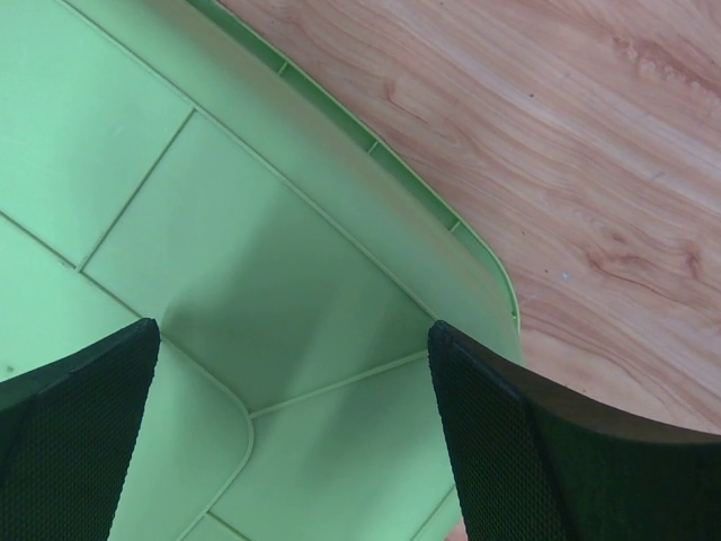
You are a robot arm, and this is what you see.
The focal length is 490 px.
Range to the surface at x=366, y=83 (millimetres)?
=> 214
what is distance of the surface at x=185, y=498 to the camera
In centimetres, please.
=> 16.2
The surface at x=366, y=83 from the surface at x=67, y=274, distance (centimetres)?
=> 14.4
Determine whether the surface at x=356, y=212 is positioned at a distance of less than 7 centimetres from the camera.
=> Nope.
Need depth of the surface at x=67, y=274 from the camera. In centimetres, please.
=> 14.1
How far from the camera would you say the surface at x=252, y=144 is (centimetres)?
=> 13.4
